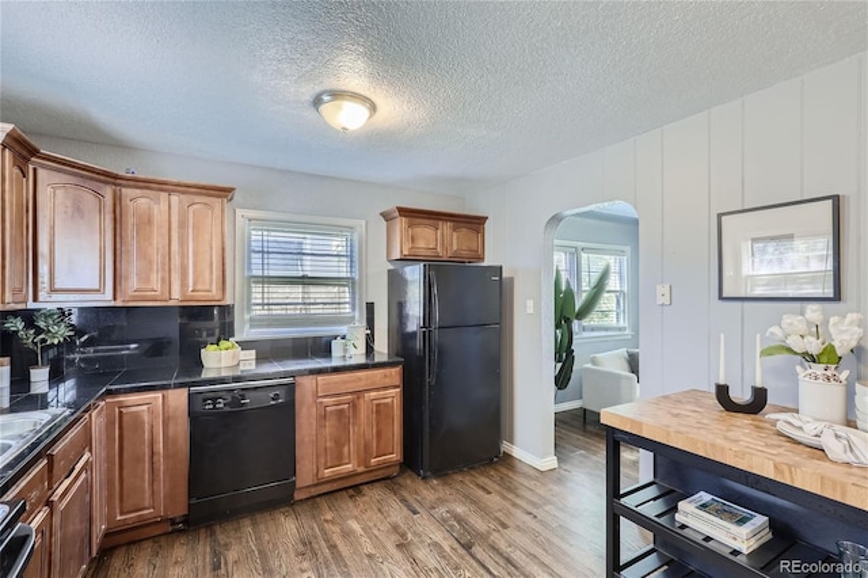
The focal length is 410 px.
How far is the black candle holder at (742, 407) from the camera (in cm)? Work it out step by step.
Edge pixels: (715, 396), (767, 400)
Physical span ≈ 22.7 cm
Span in the image = sqrt((767 - 715)^2 + (400 - 396)^2) = 52 px
Distance = focal length * physical span / span in the image = 410 * 22.7 / 52 = 179.0 cm
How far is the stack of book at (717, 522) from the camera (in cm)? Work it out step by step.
Edge pixels: (678, 502), (770, 539)
Physical span ≈ 36.8 cm
Span in the image = sqrt((770 - 678)^2 + (539 - 502)^2) = 99 px
Distance = focal length * physical span / span in the image = 410 * 36.8 / 99 = 152.4 cm
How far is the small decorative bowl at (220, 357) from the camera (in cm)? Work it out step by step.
Edge pixels: (200, 359), (239, 358)
Physical span ≈ 27.6 cm
Span in the image = sqrt((239 - 200)^2 + (359 - 358)^2) = 39 px
Distance = focal length * physical span / span in the image = 410 * 27.6 / 39 = 290.2 cm
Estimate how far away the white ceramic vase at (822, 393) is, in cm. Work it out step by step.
Edge pixels: (822, 364), (822, 421)
Physical span ≈ 21.3 cm
Span in the image = 421 - 364 = 57 px
Distance = focal length * physical span / span in the image = 410 * 21.3 / 57 = 153.2 cm
